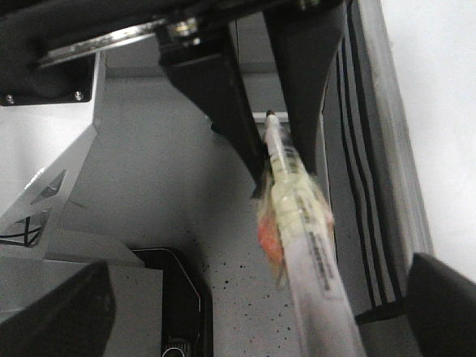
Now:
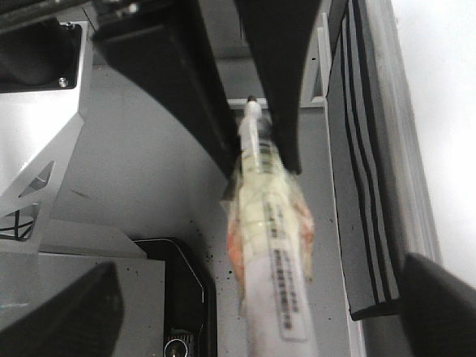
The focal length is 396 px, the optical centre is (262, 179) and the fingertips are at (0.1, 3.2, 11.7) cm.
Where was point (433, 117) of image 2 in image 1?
[425, 130]
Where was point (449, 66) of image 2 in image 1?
[439, 84]
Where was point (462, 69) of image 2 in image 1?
[451, 87]
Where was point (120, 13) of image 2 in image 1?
[187, 44]
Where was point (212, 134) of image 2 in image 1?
[246, 142]
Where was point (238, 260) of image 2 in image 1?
[274, 245]
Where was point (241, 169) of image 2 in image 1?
[271, 170]
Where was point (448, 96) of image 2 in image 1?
[439, 112]
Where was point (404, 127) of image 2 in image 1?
[399, 140]
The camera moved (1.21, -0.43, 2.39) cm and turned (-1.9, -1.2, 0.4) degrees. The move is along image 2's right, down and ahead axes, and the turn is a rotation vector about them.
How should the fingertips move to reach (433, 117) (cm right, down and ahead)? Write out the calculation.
Same point in image 1: (425, 130)
Lens distortion: small
Without the rotation = (425, 130) rotated by (1.9, 1.2, -0.4) degrees = (435, 115)
Shift in x = 435 - 433 = 2 px, too small to triangulate
Estimated depth ≈ 25.3 cm
Right of the camera = (x - centre x) * depth / focal length = (433 - 262) * 25.3 / 396 = 10.9 cm
Down from the camera = (y - centre y) * depth / focal length = (117 - 179) * 25.3 / 396 = -4.0 cm
From the fingertips = (right, down, depth) - fingertips = (10.9, -4.0, 25.3) - (0.1, 3.2, 11.7) = (10.8, -7.2, 13.6) cm
Between the fingers? no
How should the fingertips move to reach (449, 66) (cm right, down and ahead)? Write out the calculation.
Same point in image 1: (439, 84)
Lens distortion: small
Without the rotation = (439, 84) rotated by (1.9, 1.2, -0.4) degrees = (450, 68)
Shift in y = 68 - 66 = 2 px, too small to triangulate
Estimated depth ≈ 25.1 cm
Right of the camera ≈ 11.7 cm
Down from the camera ≈ -7.1 cm
From the fingertips = (right, down, depth) - fingertips = (11.7, -7.1, 25.1) - (0.1, 3.2, 11.7) = (11.6, -10.3, 13.4) cm
Between the fingers? no
